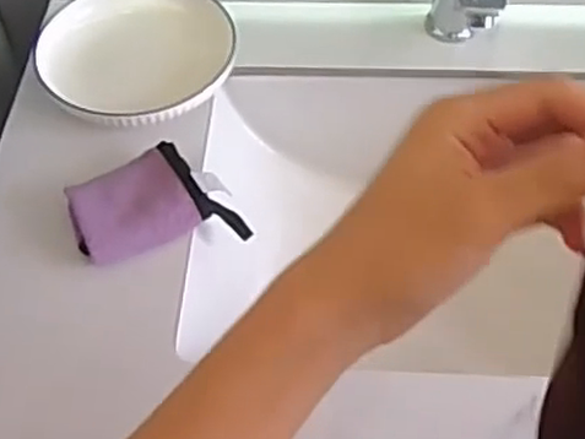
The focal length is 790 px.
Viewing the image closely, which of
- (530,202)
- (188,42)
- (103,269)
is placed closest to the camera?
(530,202)

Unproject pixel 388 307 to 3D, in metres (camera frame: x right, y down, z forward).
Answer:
(0.035, 0.032, 0.292)

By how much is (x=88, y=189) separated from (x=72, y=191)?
13 mm

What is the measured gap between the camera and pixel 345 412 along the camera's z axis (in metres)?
0.527

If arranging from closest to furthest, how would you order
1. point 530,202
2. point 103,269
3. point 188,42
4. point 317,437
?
1. point 530,202
2. point 317,437
3. point 103,269
4. point 188,42

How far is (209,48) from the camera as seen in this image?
70.9 cm

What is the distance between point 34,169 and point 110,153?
0.207ft

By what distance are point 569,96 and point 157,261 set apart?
400 millimetres

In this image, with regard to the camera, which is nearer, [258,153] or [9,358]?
[9,358]

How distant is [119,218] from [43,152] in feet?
0.356

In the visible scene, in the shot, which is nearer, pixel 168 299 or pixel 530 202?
pixel 530 202

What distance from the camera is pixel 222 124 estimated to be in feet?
2.417

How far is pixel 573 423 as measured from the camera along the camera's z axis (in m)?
0.376

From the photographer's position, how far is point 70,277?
1.956ft

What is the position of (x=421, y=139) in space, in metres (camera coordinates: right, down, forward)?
(0.047, -0.030, 0.292)

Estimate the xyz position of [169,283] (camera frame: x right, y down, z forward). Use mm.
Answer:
(-95, 50, 616)

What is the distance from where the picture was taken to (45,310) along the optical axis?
0.583 metres

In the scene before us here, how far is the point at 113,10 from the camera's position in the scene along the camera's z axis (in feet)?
2.342

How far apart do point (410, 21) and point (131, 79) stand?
0.270 m

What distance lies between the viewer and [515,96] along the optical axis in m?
0.285

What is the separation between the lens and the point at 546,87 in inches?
11.02

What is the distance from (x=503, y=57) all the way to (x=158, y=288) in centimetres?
39.5

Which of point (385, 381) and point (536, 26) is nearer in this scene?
point (385, 381)
